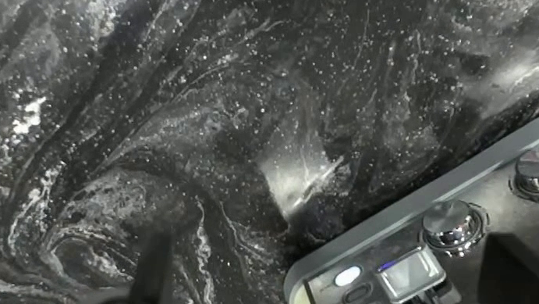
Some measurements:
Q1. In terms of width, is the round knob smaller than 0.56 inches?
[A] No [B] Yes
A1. A

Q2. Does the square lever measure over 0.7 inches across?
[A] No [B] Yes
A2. B

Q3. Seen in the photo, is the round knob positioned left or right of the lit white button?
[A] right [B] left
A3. A

